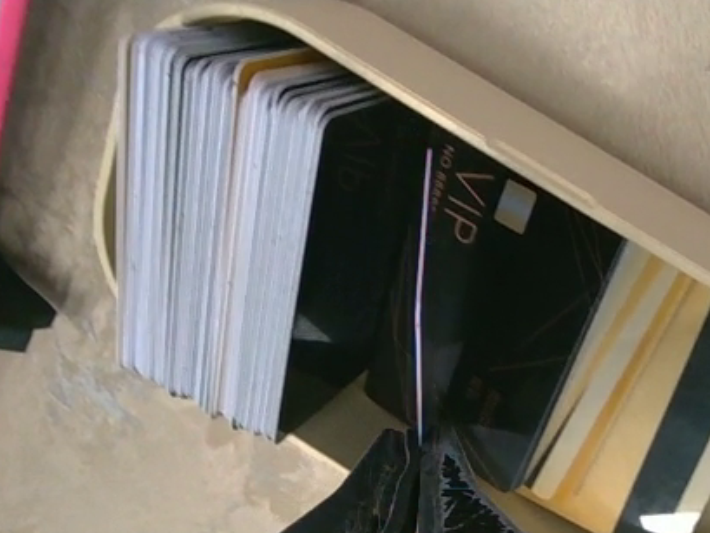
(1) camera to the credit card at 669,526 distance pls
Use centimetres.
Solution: The credit card at 669,526 sits about 18.9 centimeters away.
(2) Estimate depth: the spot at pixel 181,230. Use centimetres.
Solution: I'd say 16.9 centimeters.
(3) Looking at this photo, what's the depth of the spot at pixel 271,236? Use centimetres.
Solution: Roughly 15.9 centimeters from the viewpoint.
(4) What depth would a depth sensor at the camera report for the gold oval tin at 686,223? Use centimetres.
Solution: 15.7 centimeters.
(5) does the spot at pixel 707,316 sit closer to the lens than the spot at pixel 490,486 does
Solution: Yes.
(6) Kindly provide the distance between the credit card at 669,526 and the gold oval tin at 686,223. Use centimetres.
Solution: Approximately 8.7 centimeters.
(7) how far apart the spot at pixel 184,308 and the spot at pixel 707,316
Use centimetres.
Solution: About 12.2 centimeters.
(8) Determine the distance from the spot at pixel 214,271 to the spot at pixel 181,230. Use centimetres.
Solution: Approximately 1.1 centimeters.
